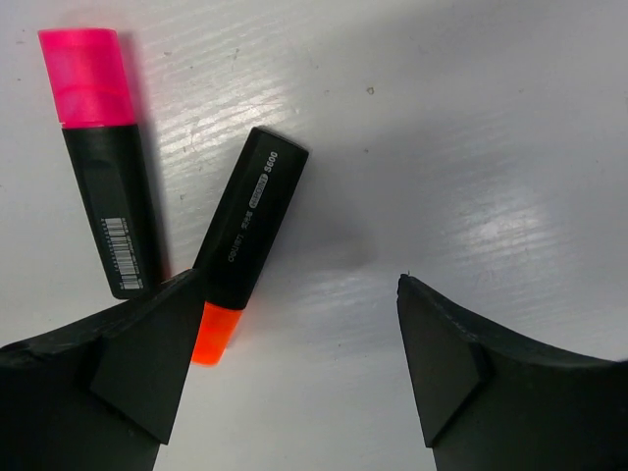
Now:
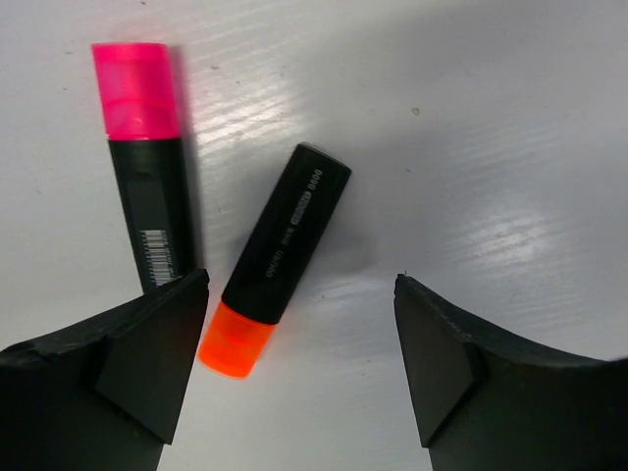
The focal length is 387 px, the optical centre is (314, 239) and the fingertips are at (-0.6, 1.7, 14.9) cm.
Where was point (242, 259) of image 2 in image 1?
[205, 245]
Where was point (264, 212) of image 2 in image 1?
[223, 197]
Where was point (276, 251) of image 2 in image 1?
[236, 235]
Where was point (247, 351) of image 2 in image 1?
[216, 338]
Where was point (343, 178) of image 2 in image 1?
[301, 160]
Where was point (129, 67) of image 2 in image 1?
[78, 53]
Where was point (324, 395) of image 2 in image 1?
[297, 382]
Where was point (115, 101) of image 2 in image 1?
[66, 89]
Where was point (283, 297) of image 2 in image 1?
[248, 282]
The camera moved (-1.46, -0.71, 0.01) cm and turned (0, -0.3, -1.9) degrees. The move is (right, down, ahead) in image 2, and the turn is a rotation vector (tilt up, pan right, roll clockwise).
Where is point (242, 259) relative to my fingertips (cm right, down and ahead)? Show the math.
Match in image 1: (205, 245)
Lens distortion: small
Corrected for the turn = (205, 245) rotated by (0, 0.3, 1.9) degrees = (207, 241)
Shift in x = 207 - 242 = -35 px
Pixels from centre = 207 - 314 = -107 px
Depth = (focal length * move right - pixels from centre * move ahead) / shift = (387 * (-1.46) - (-107) * 0.01) / (-35) = (-565.02 - (-1.07)) / (-35) = -563.95 / (-35) = 16.1 cm
Right of the camera = (x - centre x) * depth / focal length = (242 - 314) * 16.1 / 387 = -3.0 cm
Down from the camera = (y - centre y) * depth / focal length = (259 - 239) * 16.1 / 387 = 0.8 cm
From the fingertips = (right, down, depth) - fingertips = (-3.0, 0.8, 16.1) - (-0.6, 1.7, 14.9) = (-2.4, -0.9, 1.2) cm
Between the fingers? maybe
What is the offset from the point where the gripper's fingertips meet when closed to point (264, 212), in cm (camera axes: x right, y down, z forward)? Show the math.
Match in image 1: (223, 197)
Lens distortion: small
Corrected for the turn = (223, 197) rotated by (0, 0.3, 1.9) degrees = (227, 194)
Shift in x = 227 - 264 = -37 px
Pixels from centre = 227 - 314 = -87 px
Depth = (focal length * move right - pixels from centre * move ahead) / shift = (387 * (-1.46) - (-87) * 0.01) / (-37) = (-565.02 - (-0.87)) / (-37) = -564.15 / (-37) = 15.2 cm
Right of the camera = (x - centre x) * depth / focal length = (264 - 314) * 15.2 / 387 = -2.0 cm
Down from the camera = (y - centre y) * depth / focal length = (212 - 239) * 15.2 / 387 = -1.1 cm
From the fingertips = (right, down, depth) - fingertips = (-2.0, -1.1, 15.2) - (-0.6, 1.7, 14.9) = (-1.4, -2.8, 0.3) cm
Between the fingers? no
